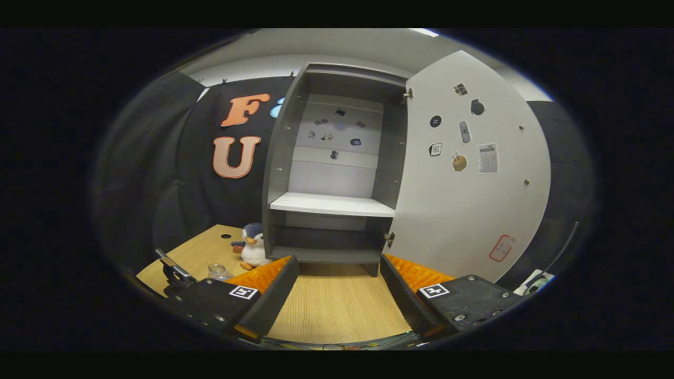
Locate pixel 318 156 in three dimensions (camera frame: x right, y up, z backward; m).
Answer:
(-0.023, 0.096, -0.285)

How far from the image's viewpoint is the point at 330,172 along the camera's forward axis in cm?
29.5

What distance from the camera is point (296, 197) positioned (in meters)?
0.27

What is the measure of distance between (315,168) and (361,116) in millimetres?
137

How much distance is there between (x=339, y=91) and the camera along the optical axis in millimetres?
236

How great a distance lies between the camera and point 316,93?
0.25m

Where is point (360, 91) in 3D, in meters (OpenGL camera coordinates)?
(0.046, 0.213, -0.225)

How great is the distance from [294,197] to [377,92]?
0.23 m

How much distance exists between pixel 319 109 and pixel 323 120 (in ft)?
0.08

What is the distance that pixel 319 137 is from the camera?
0.28 meters

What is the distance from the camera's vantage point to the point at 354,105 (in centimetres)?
26.3

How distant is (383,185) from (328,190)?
0.312ft

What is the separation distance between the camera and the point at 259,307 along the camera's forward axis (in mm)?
60

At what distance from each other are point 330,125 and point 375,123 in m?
0.08

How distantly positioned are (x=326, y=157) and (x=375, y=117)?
0.13 metres

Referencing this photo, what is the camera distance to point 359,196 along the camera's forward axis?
0.31 meters

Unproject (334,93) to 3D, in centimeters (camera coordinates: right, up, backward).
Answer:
(0.4, 22.5, -24.8)

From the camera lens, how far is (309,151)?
0.923ft
